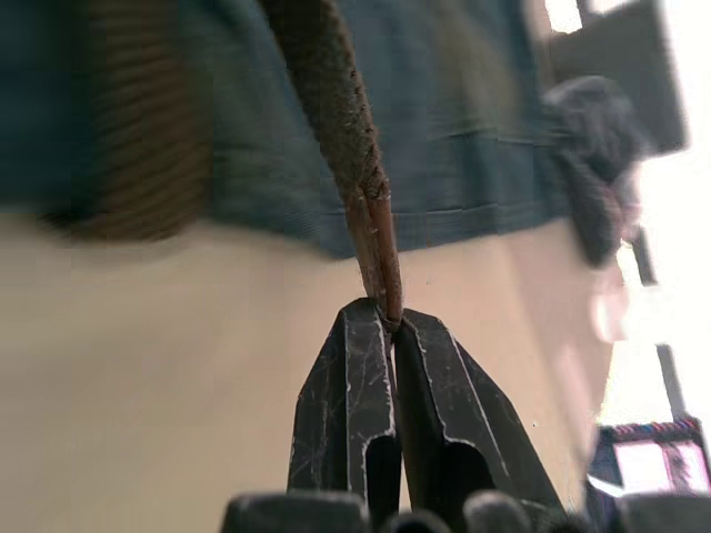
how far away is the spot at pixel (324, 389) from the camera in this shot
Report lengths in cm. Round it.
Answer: 7 centimeters.
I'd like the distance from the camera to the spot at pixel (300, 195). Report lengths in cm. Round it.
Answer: Somewhere near 18 centimeters.
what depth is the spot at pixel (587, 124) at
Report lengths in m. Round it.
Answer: Maybe 0.46 meters.
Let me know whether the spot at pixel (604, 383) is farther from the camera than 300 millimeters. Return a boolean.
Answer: true
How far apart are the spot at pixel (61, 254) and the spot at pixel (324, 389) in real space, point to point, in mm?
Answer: 101 millimeters
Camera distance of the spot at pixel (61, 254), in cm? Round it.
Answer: That's 12 centimeters.
